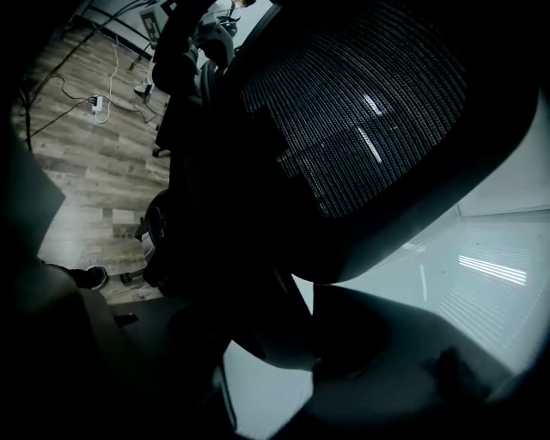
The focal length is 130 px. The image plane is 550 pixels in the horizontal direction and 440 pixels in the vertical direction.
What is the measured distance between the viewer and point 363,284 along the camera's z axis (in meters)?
0.734

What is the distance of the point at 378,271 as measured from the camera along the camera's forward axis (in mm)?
788

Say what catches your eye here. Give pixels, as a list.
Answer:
- backrest [369,104]
